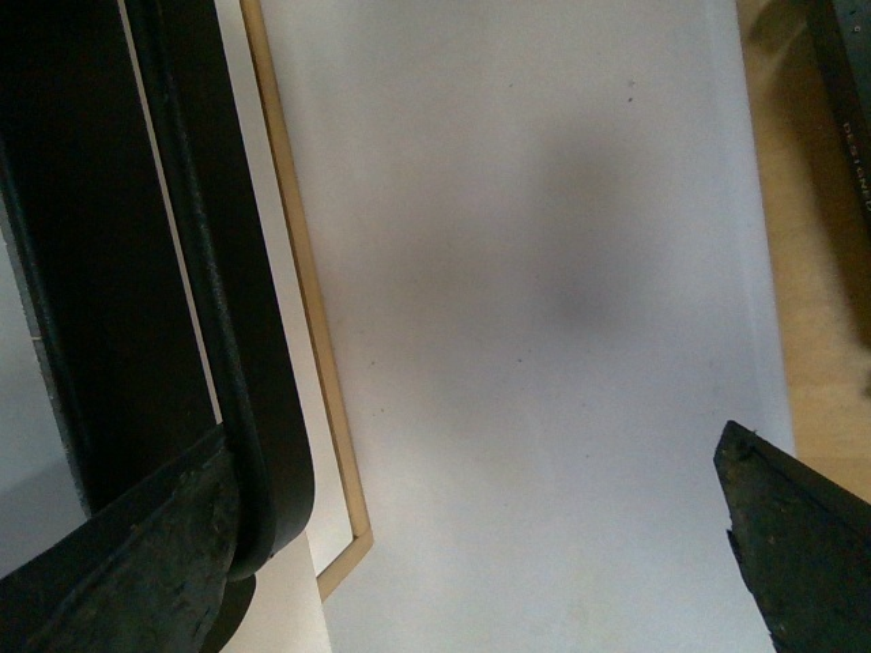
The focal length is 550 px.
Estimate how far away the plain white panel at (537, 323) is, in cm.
26.1
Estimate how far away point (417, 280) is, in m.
0.28
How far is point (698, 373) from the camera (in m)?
0.23
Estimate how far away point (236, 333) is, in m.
0.09
